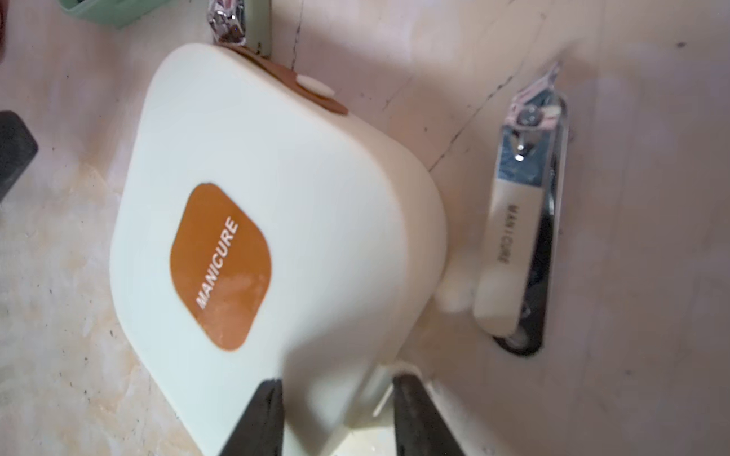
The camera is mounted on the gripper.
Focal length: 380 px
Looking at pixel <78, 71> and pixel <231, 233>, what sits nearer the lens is pixel <231, 233>.
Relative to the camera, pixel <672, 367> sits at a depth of 8.5 cm.
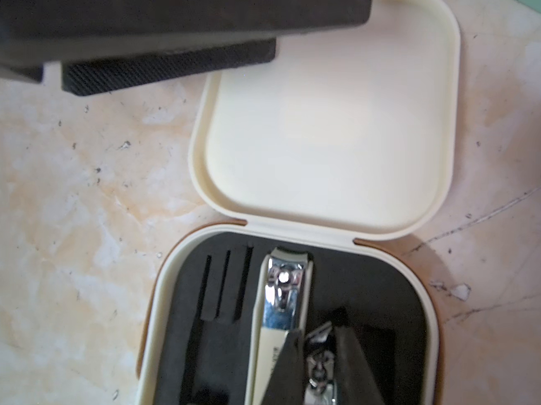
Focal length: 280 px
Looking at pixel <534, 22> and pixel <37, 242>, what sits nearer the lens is pixel <534, 22>.
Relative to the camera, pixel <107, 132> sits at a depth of 15.9 cm.
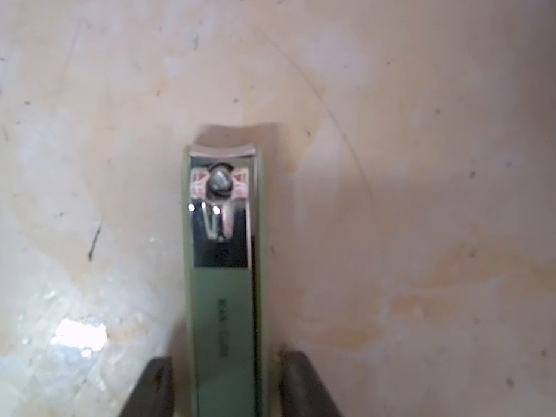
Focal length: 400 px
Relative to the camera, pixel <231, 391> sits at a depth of 9.7 cm.
